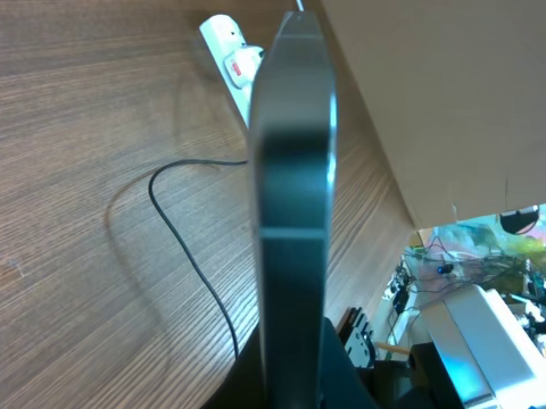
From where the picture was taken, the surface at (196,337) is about 418 millimetres away.
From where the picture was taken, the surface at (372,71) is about 830 millimetres away.
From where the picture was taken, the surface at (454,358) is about 112 millimetres away.
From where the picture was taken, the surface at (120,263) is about 375 millimetres away.
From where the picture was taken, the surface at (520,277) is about 2035 millimetres away.
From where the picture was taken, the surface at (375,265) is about 752 millimetres away.
